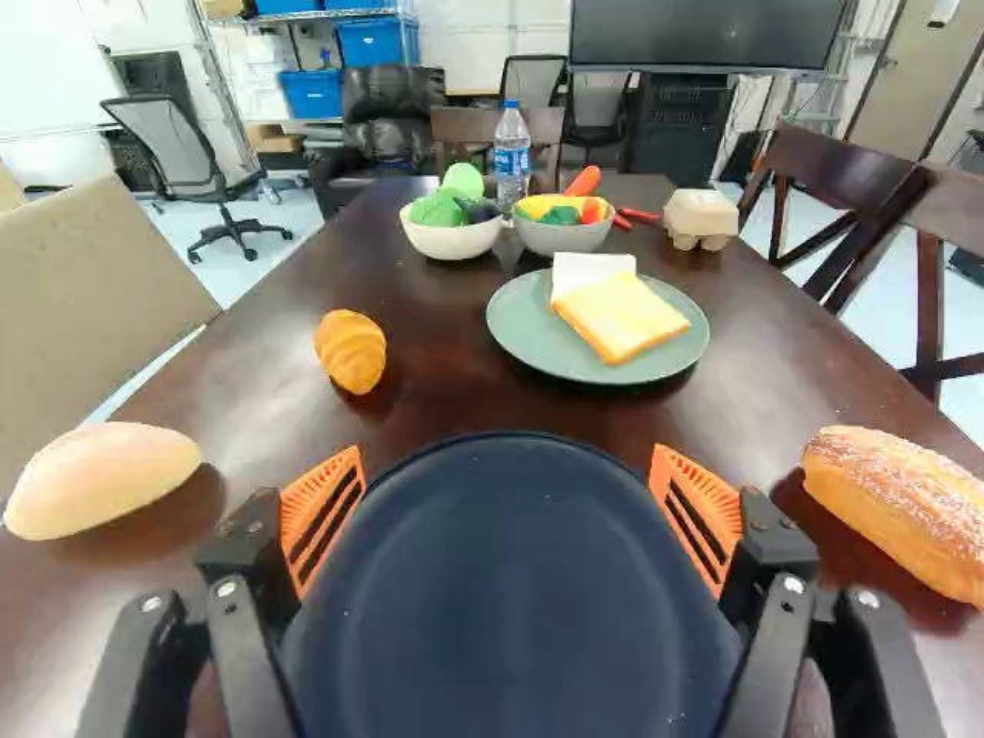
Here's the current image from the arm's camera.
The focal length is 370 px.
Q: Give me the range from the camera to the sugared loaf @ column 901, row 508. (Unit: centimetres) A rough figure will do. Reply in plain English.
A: The sugared loaf @ column 901, row 508 sits 22 centimetres from the camera.
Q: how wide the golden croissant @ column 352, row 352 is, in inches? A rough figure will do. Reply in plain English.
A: For the golden croissant @ column 352, row 352, the width is 3 inches.
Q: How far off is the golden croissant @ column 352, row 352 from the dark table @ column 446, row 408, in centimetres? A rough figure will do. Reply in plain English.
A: The actual distance between the dark table @ column 446, row 408 and the golden croissant @ column 352, row 352 is close to 11 centimetres.
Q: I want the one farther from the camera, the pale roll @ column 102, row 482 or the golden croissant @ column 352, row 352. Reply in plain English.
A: In terms of distance to the camera, between the pale roll @ column 102, row 482 and the golden croissant @ column 352, row 352 the larger belongs to the golden croissant.
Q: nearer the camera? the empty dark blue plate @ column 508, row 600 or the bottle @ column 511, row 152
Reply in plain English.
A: In the comparison between the empty dark blue plate @ column 508, row 600 and the bottle @ column 511, row 152, the closer to the camera is the empty dark blue plate.
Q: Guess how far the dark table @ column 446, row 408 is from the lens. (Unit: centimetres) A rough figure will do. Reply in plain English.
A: The depth of the dark table @ column 446, row 408 is 35 centimetres.
